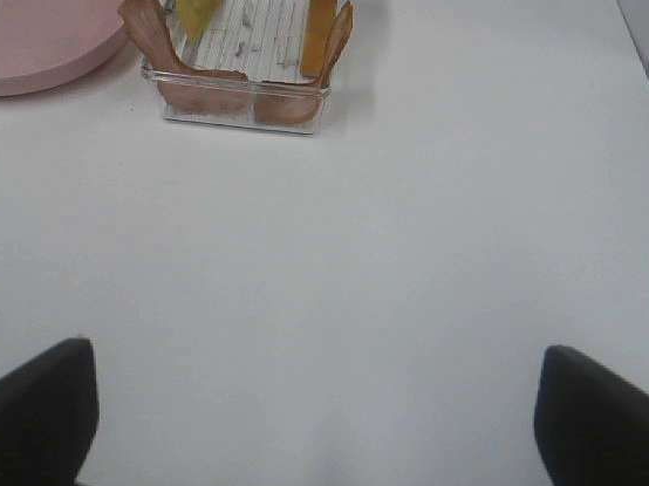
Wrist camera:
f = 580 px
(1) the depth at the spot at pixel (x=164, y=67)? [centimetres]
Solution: Roughly 41.5 centimetres.
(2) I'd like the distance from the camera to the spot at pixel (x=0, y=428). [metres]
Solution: Roughly 0.085 metres from the viewpoint.
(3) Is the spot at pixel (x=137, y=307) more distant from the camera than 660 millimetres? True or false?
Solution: false
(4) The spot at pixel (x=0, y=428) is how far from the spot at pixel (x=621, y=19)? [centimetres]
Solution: 62.2 centimetres
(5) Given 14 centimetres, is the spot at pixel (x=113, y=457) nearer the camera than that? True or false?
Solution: false
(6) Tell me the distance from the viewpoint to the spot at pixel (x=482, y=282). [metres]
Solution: Close to 0.383 metres.
